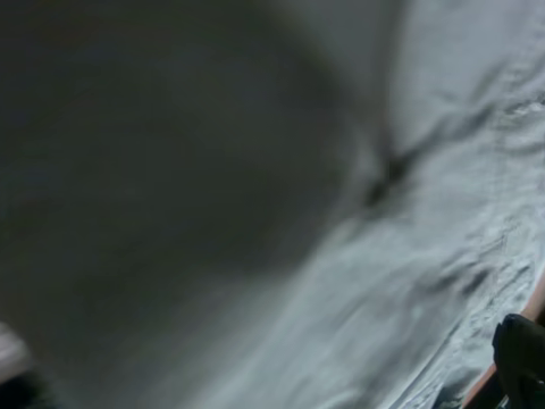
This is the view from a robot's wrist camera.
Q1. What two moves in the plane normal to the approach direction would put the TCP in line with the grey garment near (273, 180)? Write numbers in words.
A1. Left: one centimetre / up: four centimetres

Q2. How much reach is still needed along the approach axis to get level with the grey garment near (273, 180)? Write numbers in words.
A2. Two centimetres

